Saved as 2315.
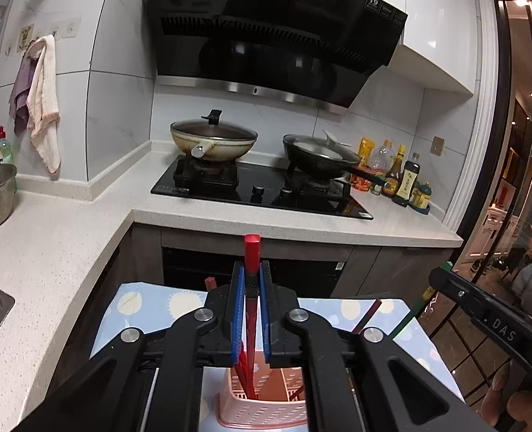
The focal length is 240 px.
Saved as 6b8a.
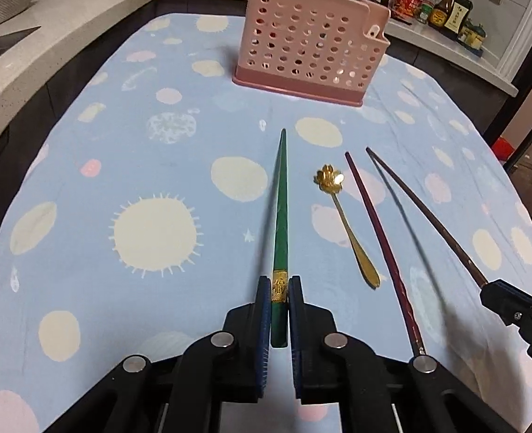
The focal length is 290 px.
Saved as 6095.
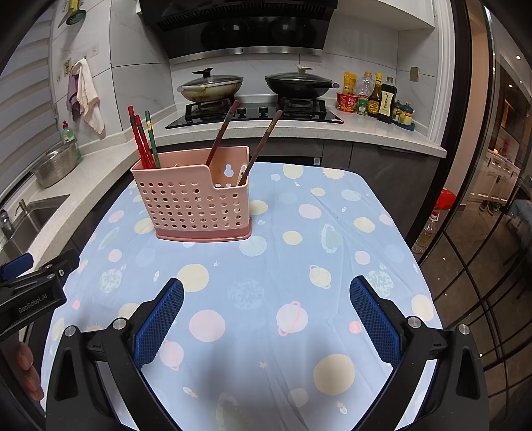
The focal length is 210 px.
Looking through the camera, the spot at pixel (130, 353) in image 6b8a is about 147 mm away.
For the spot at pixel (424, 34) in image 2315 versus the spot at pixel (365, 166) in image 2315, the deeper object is the spot at pixel (365, 166) in image 2315.
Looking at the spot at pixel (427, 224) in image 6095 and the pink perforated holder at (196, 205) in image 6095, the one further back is the spot at pixel (427, 224) in image 6095.
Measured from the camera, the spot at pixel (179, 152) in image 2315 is 1058 mm away.
